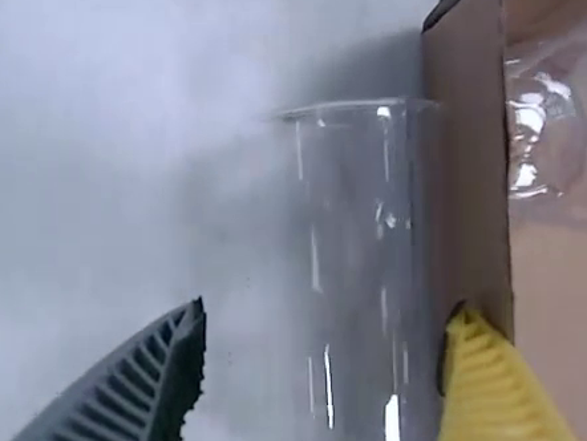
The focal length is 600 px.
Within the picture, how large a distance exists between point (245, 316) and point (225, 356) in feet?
0.04

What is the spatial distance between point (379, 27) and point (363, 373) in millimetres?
93

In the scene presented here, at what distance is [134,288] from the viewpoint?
157mm

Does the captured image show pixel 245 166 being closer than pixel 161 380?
No

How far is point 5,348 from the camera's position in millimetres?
153

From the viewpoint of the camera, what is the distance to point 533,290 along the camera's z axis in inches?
6.47

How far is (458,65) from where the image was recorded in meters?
0.13

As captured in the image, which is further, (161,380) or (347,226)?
(347,226)

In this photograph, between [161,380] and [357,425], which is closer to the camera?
[161,380]

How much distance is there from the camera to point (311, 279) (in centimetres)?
16.1

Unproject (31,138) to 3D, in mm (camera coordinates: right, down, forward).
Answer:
(-69, -22, 155)

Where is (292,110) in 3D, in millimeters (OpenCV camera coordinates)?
(0, -29, 161)

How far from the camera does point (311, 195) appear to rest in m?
0.16

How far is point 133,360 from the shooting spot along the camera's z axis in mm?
106

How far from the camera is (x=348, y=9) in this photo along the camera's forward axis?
0.16 metres

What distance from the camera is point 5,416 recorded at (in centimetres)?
15.3

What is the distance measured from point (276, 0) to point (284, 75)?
20 millimetres

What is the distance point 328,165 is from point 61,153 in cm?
7.1

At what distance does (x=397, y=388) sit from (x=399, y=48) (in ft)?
0.30

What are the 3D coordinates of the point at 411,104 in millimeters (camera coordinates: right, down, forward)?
(31, -30, 160)
